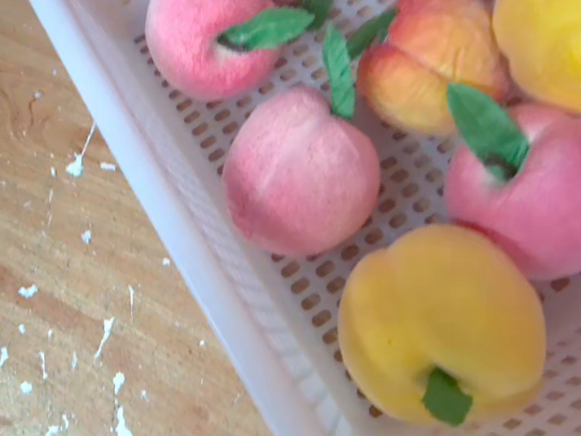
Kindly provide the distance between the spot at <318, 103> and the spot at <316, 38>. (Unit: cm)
10.4cm
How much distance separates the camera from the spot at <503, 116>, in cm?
26.5cm
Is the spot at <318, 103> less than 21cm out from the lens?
no
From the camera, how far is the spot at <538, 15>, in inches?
10.0in
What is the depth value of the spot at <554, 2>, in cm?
24.9cm
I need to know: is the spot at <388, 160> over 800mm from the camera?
no
